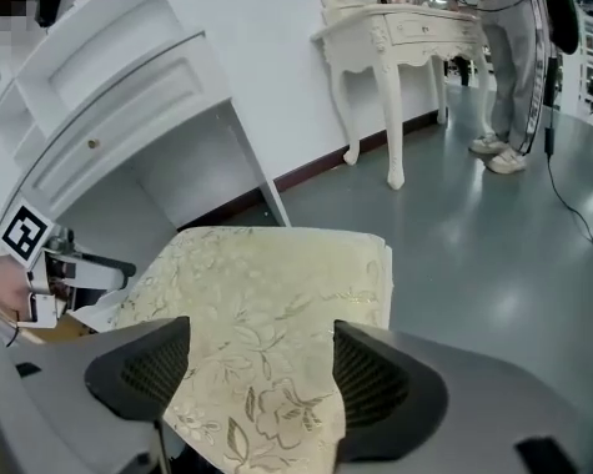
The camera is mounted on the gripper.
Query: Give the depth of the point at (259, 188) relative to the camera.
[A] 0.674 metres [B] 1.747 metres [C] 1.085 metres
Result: C
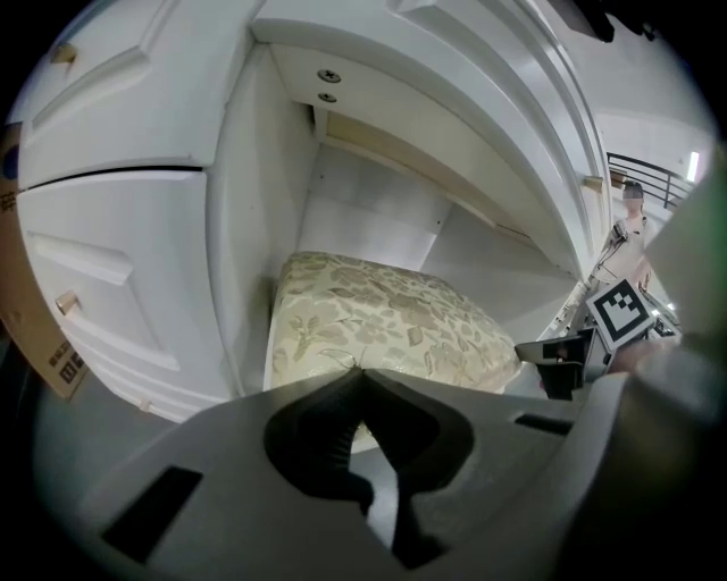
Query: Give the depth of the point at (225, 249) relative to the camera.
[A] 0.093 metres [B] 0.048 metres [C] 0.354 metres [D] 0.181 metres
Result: A
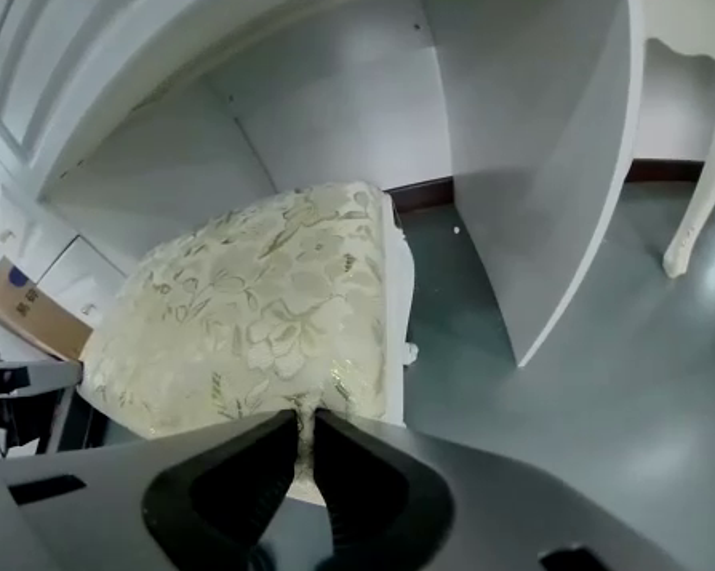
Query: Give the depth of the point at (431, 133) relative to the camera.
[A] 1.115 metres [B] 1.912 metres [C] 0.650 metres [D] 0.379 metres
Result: C
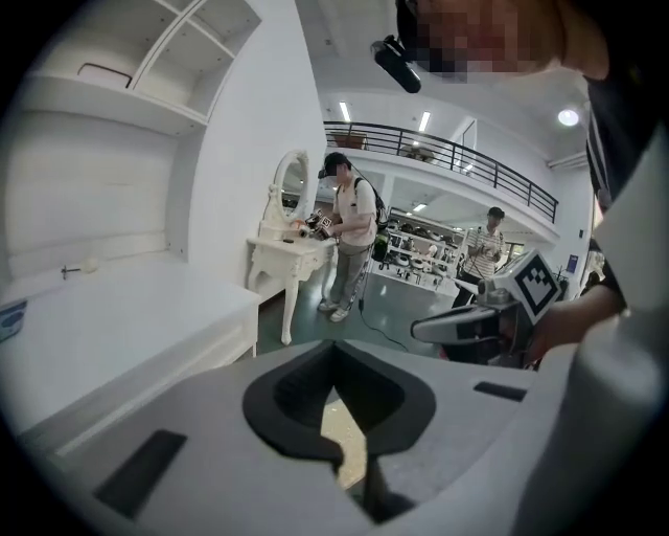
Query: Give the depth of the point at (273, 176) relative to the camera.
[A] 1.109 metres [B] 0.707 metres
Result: A
